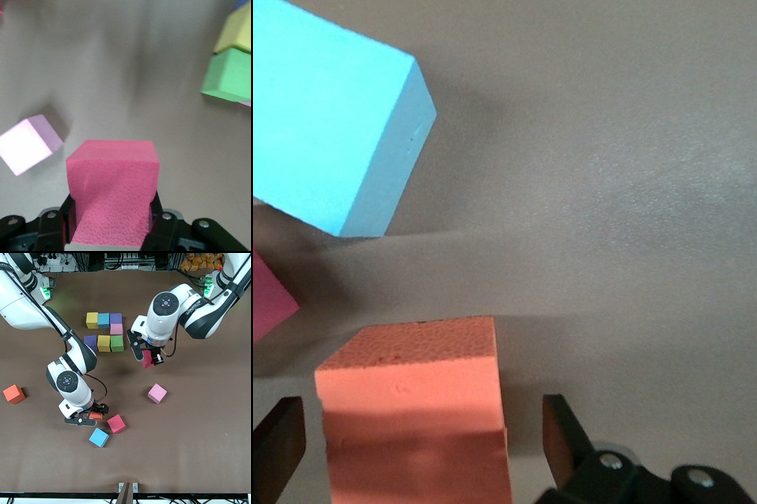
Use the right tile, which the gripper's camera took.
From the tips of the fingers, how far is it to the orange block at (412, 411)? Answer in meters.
Distance is 0.040 m.
